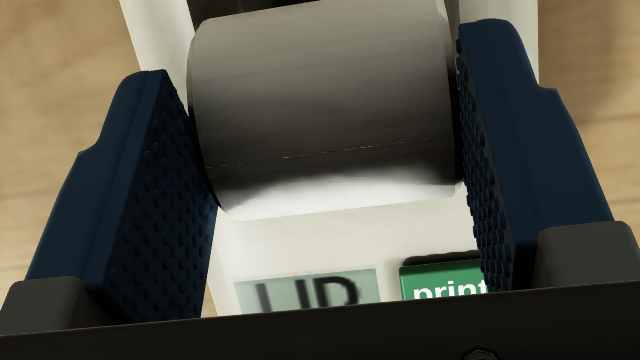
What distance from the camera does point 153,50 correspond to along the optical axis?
0.520 feet

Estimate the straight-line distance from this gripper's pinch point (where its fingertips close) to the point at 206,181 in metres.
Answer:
0.031

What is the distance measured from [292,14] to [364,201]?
0.151ft

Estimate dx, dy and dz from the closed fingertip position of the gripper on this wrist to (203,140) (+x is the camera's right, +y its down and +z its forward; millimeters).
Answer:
(-26, 6, -3)

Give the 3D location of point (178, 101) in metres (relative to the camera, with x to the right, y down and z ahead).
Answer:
(-0.030, -0.017, 0.125)

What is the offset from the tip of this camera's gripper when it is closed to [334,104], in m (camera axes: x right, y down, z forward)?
(0.002, -0.001, -0.007)

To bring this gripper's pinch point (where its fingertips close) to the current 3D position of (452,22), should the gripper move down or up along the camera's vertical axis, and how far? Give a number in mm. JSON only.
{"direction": "up", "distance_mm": 30}

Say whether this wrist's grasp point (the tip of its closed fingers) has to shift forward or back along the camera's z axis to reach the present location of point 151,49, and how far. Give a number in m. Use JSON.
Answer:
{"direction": "forward", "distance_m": 0.028}

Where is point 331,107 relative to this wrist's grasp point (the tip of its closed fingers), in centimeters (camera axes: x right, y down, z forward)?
(0.2, -0.1, -0.7)

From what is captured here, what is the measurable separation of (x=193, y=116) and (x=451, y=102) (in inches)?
2.16

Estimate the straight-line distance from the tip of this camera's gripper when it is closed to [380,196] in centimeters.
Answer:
2.3

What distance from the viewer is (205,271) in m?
0.128

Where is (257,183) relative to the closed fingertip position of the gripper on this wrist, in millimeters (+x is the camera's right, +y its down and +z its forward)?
(-15, 15, 2)

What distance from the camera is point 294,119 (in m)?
0.125

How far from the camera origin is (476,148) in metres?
0.103

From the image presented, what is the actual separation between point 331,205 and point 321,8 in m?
0.046

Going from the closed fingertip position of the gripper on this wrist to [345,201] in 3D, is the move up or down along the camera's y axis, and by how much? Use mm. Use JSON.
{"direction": "down", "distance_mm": 19}

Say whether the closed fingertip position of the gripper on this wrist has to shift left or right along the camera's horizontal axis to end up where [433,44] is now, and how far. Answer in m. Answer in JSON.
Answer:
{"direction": "right", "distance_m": 0.022}

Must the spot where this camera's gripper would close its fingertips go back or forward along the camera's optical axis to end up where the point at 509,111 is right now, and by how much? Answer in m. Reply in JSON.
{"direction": "back", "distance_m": 0.037}

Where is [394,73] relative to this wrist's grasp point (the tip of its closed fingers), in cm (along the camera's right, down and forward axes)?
(1.5, -0.8, -0.9)
